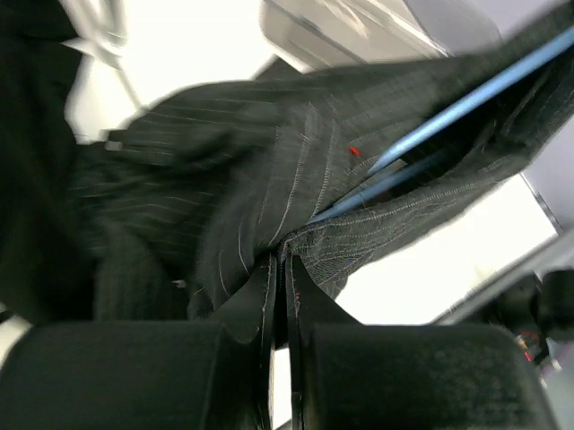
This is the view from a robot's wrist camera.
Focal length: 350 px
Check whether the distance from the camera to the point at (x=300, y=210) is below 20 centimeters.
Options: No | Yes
Yes
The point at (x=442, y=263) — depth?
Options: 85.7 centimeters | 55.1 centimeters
55.1 centimeters
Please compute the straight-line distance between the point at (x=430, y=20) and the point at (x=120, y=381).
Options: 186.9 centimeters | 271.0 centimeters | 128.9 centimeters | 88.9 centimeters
88.9 centimeters
